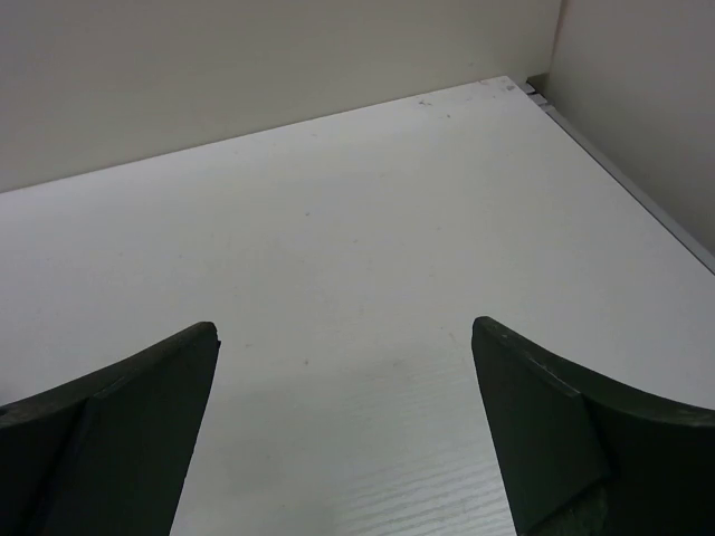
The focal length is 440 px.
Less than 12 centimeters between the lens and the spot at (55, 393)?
Yes
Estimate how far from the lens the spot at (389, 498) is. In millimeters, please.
Around 233 millimeters
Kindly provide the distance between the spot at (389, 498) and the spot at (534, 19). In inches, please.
Around 19.9 inches
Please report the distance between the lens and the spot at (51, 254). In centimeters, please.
Around 41.5 centimeters
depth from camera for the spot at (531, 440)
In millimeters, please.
Around 99 millimeters
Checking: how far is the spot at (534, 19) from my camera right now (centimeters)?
Around 48.4 centimeters
